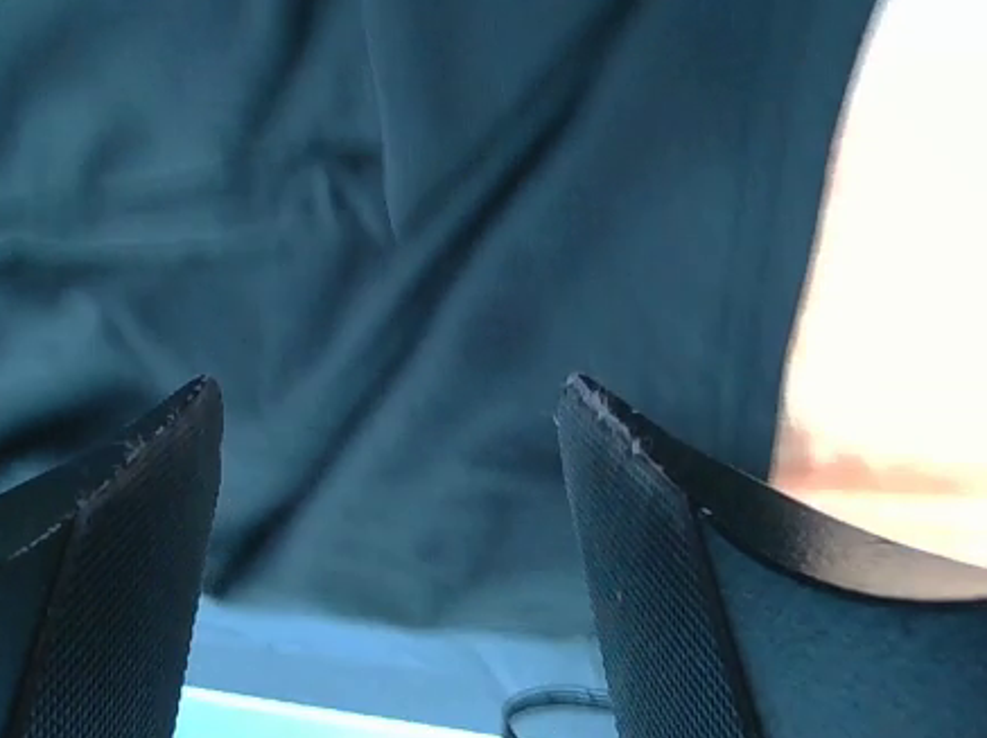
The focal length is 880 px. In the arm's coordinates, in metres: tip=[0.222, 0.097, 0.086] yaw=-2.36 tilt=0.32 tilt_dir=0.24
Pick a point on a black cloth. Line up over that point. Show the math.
Black cloth: pixel (387, 89)
Spot straight below the gripper: (475, 185)
Gap right in the picture ≈ -0.018 m
Gap up in the picture ≈ 0.025 m
Picture right, in the arm's axes = (cos(yaw), sin(yaw)) = (cos(-2.36), sin(-2.36)) = (-0.710, -0.704)
Picture up, in the arm's axes = (-sin(yaw), cos(yaw)) = (0.704, -0.710)
Move = gap right * picture right + gap up * picture up = -0.018 * (-0.710, -0.704) + 0.025 * (0.704, -0.710) = (0.030, -0.005) m
New position = tip + move = (0.222, 0.097) + (0.030, -0.005) = (0.252, 0.092) m
Distance to move = sqrt(0.030^2 + (-0.005)^2) = 0.030 m
Lined up before the move (within 0.02 m)? 0.030 >= 0.02, so no
